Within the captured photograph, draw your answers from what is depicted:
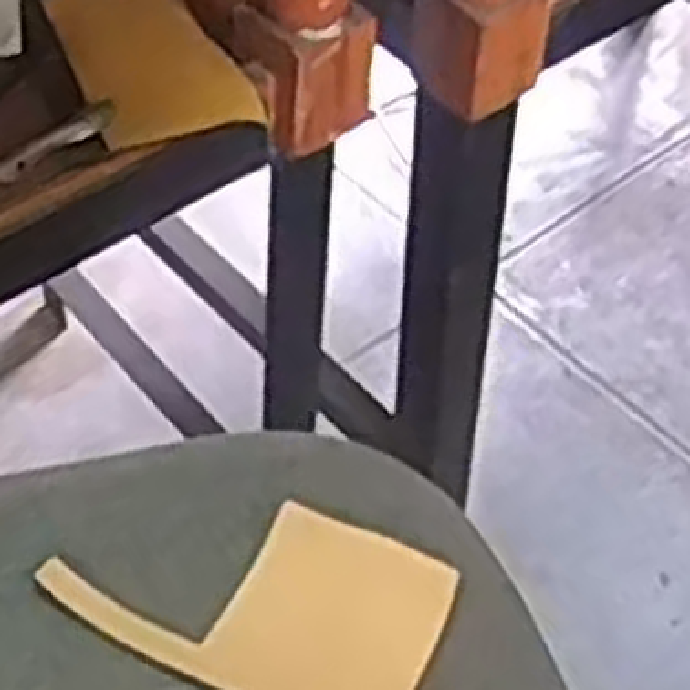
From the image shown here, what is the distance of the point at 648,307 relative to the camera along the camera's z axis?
4.570 feet

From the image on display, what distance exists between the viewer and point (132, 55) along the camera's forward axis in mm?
642

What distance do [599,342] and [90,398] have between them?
467mm

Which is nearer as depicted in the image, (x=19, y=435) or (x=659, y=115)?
(x=19, y=435)

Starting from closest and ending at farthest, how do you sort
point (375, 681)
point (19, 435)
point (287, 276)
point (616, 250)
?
1. point (375, 681)
2. point (287, 276)
3. point (19, 435)
4. point (616, 250)

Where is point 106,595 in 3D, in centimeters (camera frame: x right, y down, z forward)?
(-9.3, 9.7, 58.1)

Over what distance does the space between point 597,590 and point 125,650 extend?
26.61 inches

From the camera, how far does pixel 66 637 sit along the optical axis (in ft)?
1.87

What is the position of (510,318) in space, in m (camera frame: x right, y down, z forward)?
(0.154, -0.026, 1.379)

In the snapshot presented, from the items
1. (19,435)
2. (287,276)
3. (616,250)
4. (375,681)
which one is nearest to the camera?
(375,681)

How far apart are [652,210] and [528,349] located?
0.754 ft

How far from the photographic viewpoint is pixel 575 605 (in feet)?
3.85

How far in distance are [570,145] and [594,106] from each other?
70 millimetres

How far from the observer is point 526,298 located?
4.581 feet

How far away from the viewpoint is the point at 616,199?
1.48 m

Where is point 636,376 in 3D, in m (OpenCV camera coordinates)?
(0.261, 0.027, 1.338)

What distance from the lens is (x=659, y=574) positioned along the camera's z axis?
1193 millimetres

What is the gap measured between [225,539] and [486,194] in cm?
24.6

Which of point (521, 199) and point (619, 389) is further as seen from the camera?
point (521, 199)

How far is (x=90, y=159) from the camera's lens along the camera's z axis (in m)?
0.60

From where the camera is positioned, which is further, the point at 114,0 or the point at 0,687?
the point at 114,0

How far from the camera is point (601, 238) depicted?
1.45 m

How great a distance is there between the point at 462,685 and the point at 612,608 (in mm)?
645
